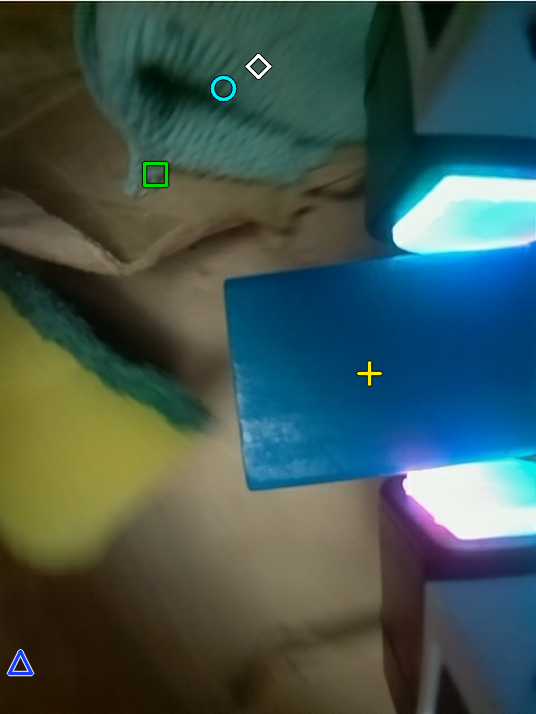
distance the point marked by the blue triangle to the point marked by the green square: 116 millimetres
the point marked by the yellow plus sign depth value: 66 millimetres
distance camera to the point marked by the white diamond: 70 millimetres
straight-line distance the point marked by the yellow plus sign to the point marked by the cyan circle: 64 millimetres
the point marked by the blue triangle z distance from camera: 76 millimetres
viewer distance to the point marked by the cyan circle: 70 millimetres
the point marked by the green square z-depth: 79 millimetres
